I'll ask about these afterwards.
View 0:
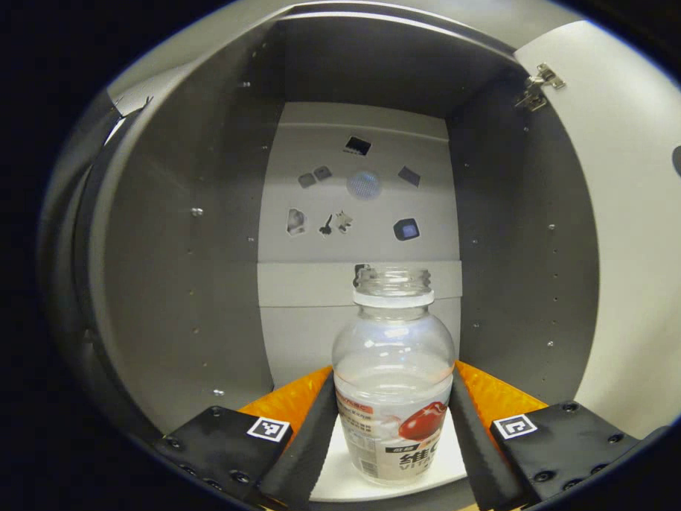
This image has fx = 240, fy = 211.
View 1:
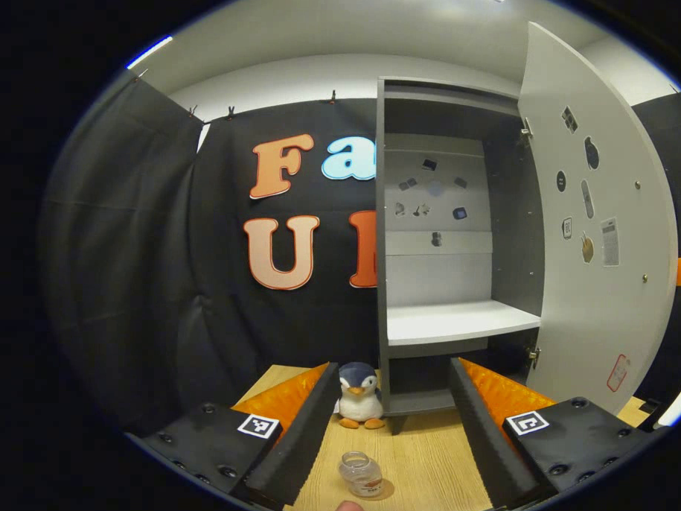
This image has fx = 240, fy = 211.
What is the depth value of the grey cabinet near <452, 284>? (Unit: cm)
From the look of it, the grey cabinet near <452, 284> is 63.6 cm from the camera.
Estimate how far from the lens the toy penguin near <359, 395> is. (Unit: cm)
The toy penguin near <359, 395> has a depth from the camera of 47.9 cm.
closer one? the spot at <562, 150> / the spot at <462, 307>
Between the spot at <562, 150> and the spot at <462, 307>, the lens is nearest to the spot at <562, 150>.
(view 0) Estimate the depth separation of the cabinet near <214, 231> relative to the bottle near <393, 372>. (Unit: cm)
Along the optical axis, the cabinet near <214, 231> is offset behind the bottle near <393, 372> by 11.2 cm.
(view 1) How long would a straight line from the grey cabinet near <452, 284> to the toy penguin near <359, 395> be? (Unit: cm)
Measured point to point, the grey cabinet near <452, 284> and the toy penguin near <359, 395> are 43.9 cm apart.
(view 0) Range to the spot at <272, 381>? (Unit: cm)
Looking through the camera, the spot at <272, 381> is about 33.2 cm away.
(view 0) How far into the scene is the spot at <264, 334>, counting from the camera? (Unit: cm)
The distance between the camera and the spot at <264, 334> comes out to 33.7 cm.
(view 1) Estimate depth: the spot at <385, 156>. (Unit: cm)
The distance between the lens and the spot at <385, 156> is 68.4 cm.
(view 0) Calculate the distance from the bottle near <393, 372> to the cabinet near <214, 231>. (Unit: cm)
In the real scene, the bottle near <393, 372> and the cabinet near <214, 231> are separated by 20.2 cm, point to point.
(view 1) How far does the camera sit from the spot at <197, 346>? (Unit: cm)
From the look of it, the spot at <197, 346> is 79.7 cm from the camera.
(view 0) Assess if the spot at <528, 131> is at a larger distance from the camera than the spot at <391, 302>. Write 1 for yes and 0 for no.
1
